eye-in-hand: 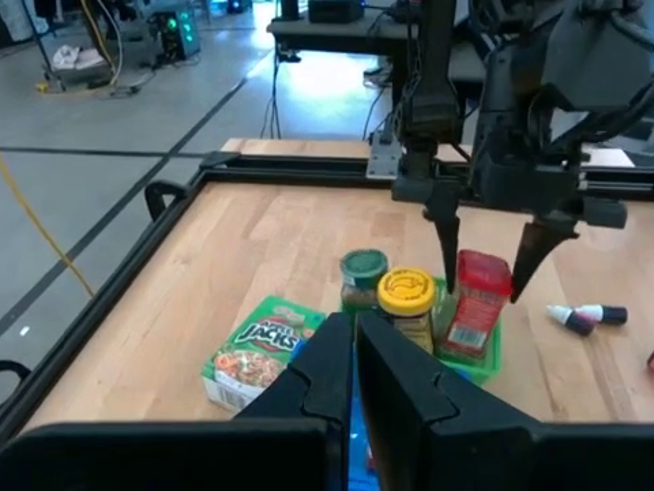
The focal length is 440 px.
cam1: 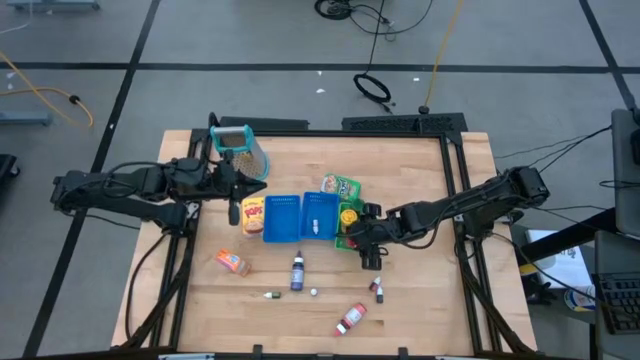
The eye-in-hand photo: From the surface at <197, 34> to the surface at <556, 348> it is 539.9 centimeters.
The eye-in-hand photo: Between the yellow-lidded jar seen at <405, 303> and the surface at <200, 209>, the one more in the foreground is the yellow-lidded jar seen at <405, 303>.
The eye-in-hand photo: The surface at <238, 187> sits 76.1 centimeters from the camera.
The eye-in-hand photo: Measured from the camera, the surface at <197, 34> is 493.7 centimeters away.
